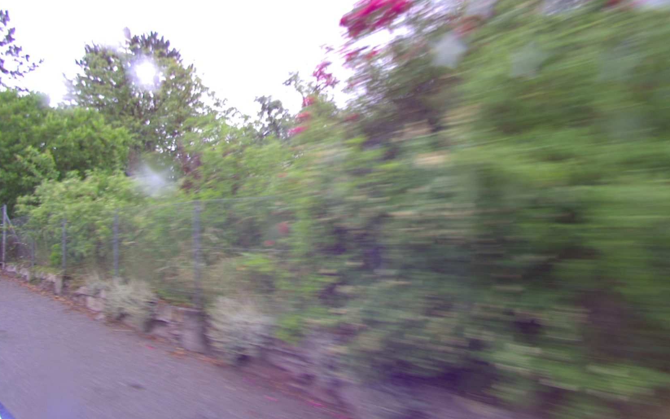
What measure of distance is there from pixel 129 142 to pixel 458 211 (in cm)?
1341

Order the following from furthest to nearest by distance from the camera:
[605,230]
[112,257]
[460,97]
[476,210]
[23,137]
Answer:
[23,137] → [112,257] → [460,97] → [476,210] → [605,230]

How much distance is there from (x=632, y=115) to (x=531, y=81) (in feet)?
1.65

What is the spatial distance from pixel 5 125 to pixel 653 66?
1388cm

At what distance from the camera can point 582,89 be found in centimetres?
223

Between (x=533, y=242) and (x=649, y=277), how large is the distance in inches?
22.0

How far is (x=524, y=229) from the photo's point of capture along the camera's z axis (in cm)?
217

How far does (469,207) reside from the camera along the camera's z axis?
2.53 meters

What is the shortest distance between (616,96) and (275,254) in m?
4.10

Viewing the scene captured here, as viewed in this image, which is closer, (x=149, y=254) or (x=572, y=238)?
(x=572, y=238)

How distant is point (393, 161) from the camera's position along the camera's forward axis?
2.77m

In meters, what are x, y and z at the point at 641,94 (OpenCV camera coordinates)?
(1.48, -0.54, 2.04)

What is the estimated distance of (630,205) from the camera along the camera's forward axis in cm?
191

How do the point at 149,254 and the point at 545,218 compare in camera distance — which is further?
the point at 149,254

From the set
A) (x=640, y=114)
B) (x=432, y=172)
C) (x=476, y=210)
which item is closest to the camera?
(x=640, y=114)

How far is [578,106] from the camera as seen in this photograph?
2394 mm

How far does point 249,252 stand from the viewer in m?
5.18

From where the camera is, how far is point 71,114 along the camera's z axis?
11571mm

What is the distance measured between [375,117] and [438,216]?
1.67 meters

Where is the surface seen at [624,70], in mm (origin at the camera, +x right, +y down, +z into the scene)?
(1543, -723, 2242)

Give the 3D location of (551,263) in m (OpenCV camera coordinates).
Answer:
(1.08, 0.26, 2.08)

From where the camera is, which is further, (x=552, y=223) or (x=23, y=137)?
(x=23, y=137)

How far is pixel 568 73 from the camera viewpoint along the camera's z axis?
7.56 ft
